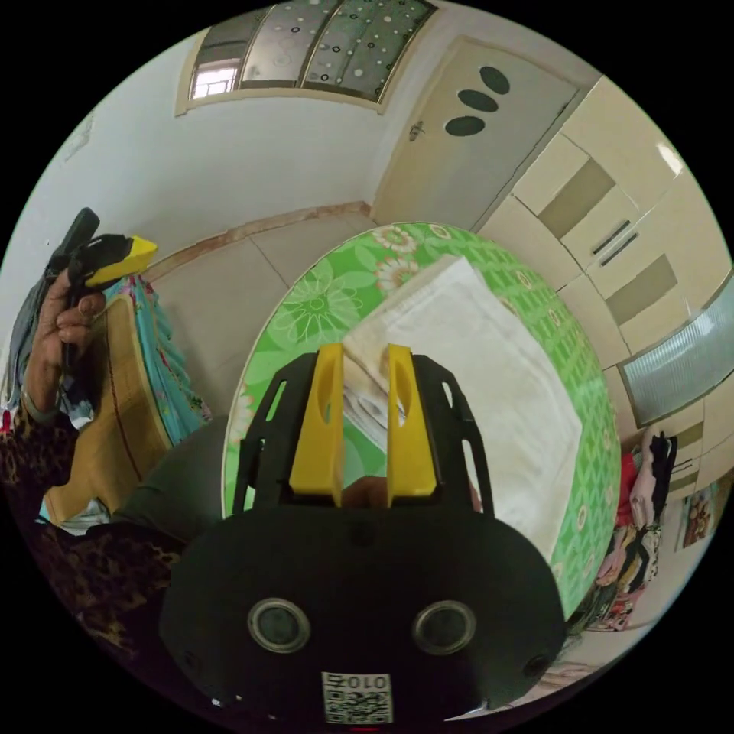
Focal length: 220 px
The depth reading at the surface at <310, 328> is 27.8 centimetres.
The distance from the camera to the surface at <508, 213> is 78.8 centimetres.
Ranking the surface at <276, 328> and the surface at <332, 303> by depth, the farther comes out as the surface at <332, 303>.
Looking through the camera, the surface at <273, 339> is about 25.7 centimetres away.
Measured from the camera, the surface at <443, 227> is 51.7 centimetres away.
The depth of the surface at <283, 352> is 25.6 centimetres.
